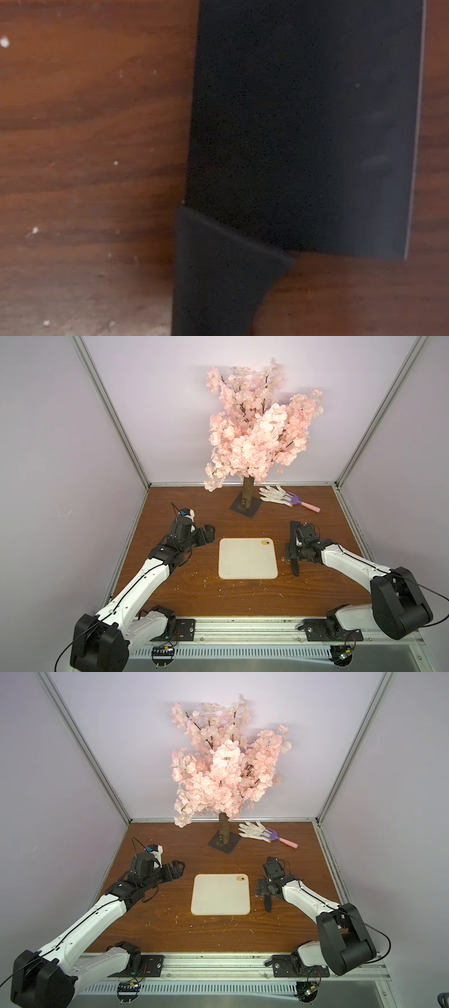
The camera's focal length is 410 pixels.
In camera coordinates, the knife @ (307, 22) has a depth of 12.5 centimetres.
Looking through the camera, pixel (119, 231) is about 12.9 centimetres away.
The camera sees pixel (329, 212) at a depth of 13.0 centimetres.
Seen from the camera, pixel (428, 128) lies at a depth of 13.1 centimetres.
